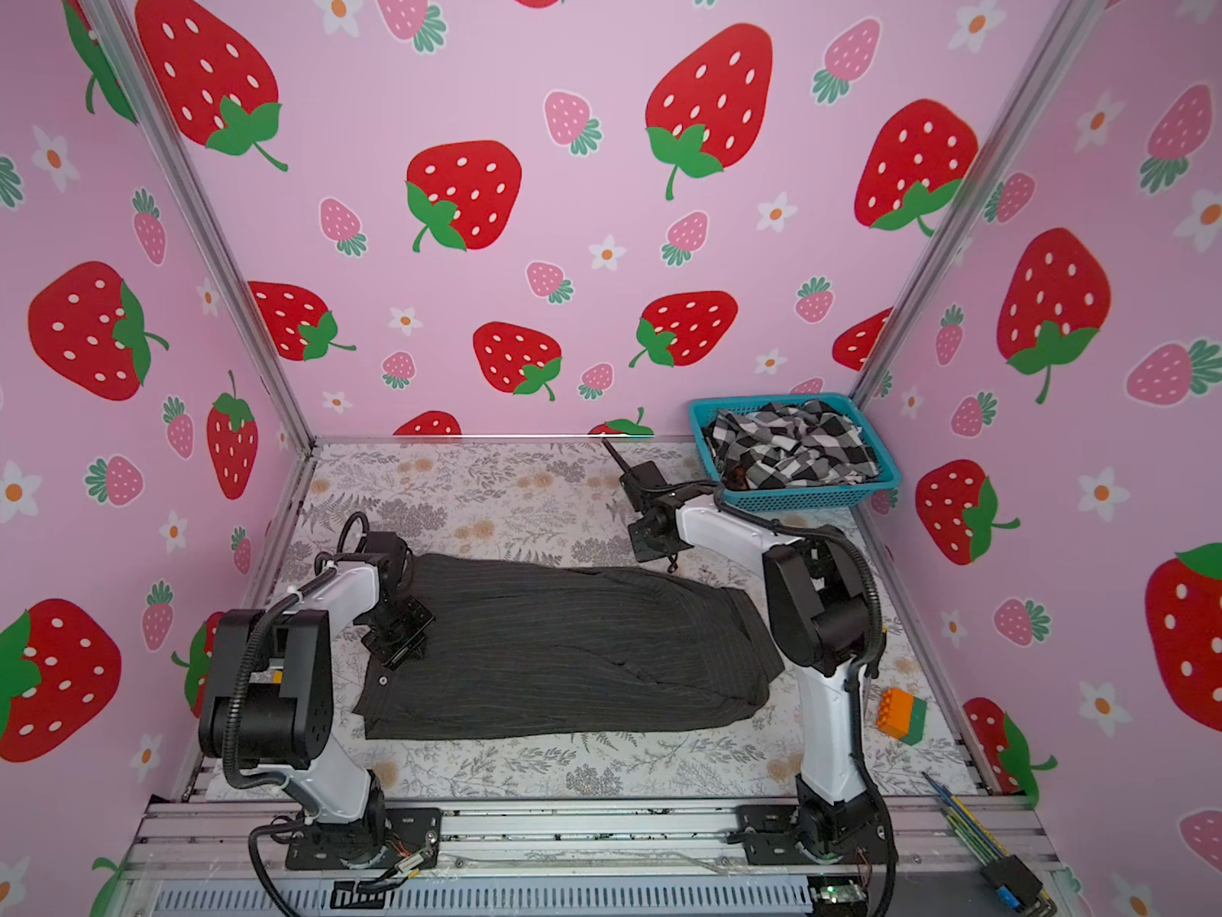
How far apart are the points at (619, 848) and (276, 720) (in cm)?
51.7
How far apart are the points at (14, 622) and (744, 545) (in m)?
0.790
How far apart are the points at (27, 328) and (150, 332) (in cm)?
19.1
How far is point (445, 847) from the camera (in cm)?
75.2
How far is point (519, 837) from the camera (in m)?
0.766
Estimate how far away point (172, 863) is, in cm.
74.0
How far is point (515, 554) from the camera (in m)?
1.050
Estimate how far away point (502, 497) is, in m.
1.136
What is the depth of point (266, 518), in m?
1.148
